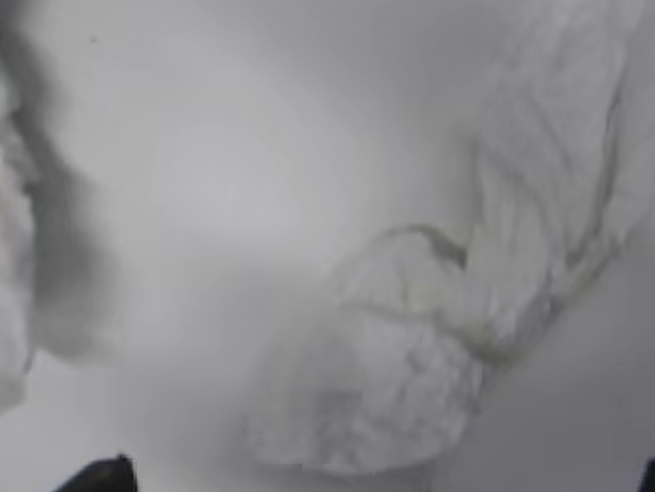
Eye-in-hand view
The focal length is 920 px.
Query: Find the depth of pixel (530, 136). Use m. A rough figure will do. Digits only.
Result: 0.21
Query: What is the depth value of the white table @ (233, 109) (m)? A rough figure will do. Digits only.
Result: 0.20
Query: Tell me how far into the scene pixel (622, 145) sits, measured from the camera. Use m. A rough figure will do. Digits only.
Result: 0.21
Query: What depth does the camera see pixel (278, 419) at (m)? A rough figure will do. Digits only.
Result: 0.21
